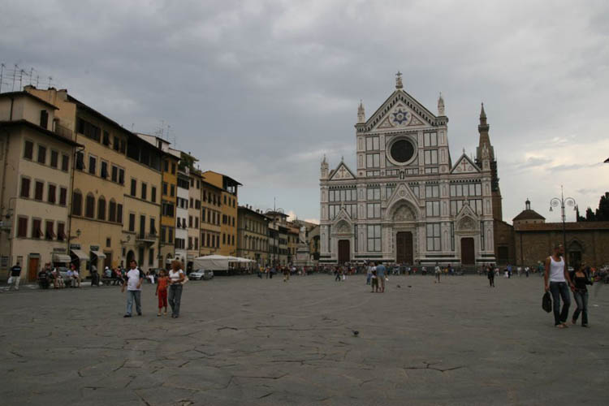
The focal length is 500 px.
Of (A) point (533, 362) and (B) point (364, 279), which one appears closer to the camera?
(A) point (533, 362)

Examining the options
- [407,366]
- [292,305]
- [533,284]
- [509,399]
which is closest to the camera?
[509,399]

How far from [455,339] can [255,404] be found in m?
5.10

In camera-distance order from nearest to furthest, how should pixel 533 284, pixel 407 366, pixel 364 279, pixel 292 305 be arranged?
pixel 407 366 → pixel 292 305 → pixel 533 284 → pixel 364 279

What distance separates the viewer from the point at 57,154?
31.0 meters

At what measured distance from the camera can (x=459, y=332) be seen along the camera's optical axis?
32.7 ft

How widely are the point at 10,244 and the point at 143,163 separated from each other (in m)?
16.2

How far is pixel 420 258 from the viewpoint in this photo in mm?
63312

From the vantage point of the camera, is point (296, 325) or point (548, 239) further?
point (548, 239)

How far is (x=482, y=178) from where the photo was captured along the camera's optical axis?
204 ft

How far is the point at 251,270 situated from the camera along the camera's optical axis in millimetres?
65750

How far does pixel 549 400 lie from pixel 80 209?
33283mm

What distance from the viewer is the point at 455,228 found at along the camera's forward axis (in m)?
62.2

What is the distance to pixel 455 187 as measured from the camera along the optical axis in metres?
63.3

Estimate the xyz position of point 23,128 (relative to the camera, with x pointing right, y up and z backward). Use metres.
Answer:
(-15.72, 4.15, -28.20)

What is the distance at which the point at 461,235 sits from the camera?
203 ft

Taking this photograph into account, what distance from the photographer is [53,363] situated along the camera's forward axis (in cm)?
700

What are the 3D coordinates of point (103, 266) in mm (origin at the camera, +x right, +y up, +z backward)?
(-14594, -4629, -36656)

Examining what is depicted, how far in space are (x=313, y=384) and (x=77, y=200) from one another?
31279 millimetres

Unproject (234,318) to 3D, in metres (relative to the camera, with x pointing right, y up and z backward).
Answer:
(-1.73, -2.85, -12.41)

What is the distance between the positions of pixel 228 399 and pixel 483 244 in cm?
5965

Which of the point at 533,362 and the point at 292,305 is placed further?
the point at 292,305

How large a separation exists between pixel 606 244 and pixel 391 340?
59503mm
